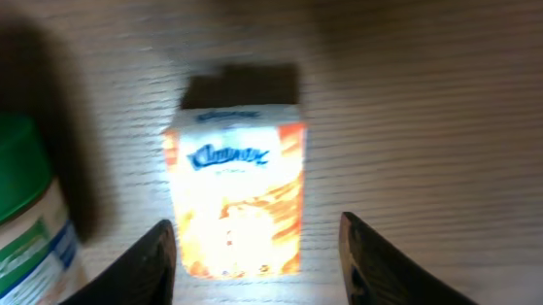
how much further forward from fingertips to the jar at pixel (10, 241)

0.005 meters

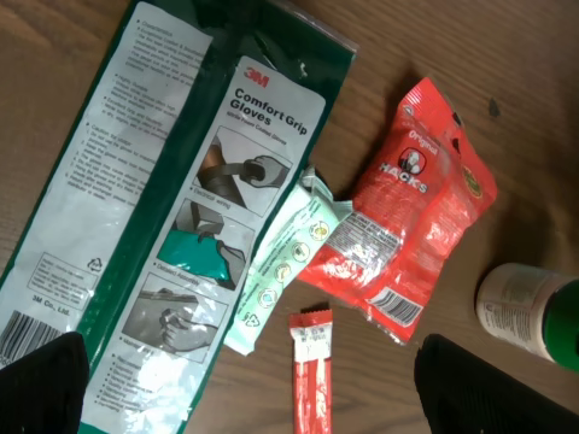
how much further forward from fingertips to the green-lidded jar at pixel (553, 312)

0.144 meters

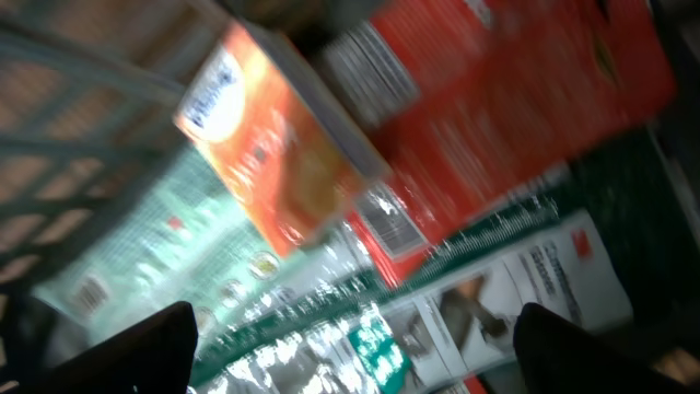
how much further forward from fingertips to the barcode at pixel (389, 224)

0.063 meters

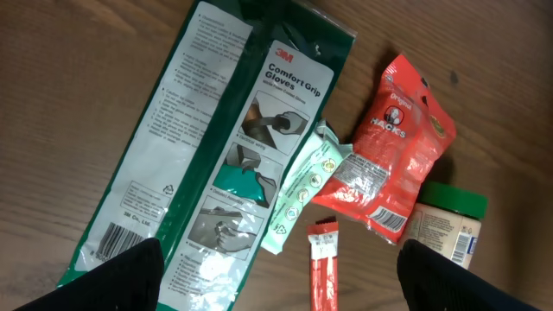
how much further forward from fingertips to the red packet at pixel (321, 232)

0.150 meters

